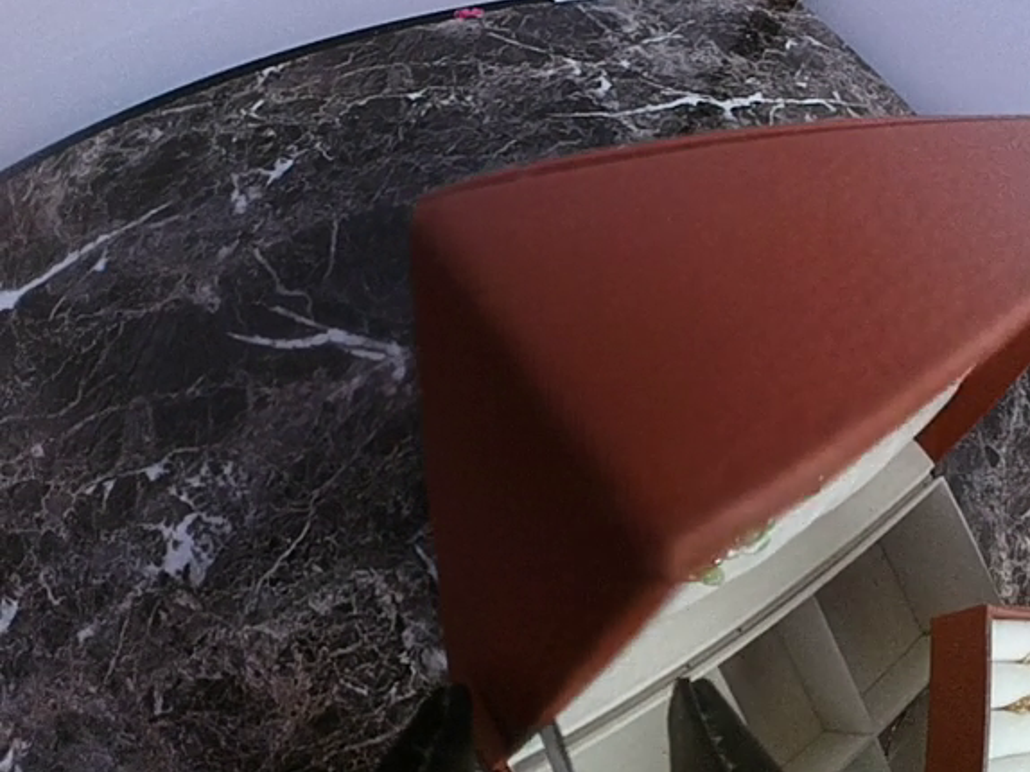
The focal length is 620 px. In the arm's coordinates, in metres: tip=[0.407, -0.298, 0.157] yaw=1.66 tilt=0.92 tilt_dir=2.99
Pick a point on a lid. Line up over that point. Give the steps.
Lid: pixel (672, 331)
Going straight down, the gripper lands at: (464, 685)
Offset right in the picture ≈ -0.018 m, after correcting for the viewing angle (in raw pixels, the point is right of the landing spot)
Offset up in the picture ≈ 0.024 m
Picture right, in the arm's axes = (cos(yaw), sin(yaw)) = (cos(1.66), sin(1.66)) = (-0.089, 0.996)
Picture up, in the arm's axes = (-sin(yaw), cos(yaw)) = (-0.996, -0.089)
Move = offset right * picture right + offset up * picture up = -0.018 * (-0.089, 0.996) + 0.024 * (-0.996, -0.089) = (-0.022, -0.020) m
Target = tip + move = (0.407, -0.298) + (-0.022, -0.020) = (0.385, -0.318) m
Distance to move = sqrt((-0.022)^2 + (-0.020)^2) = 0.030 m
Lined up to begin with (within 0.02 m)? 0.030 >= 0.02, so no
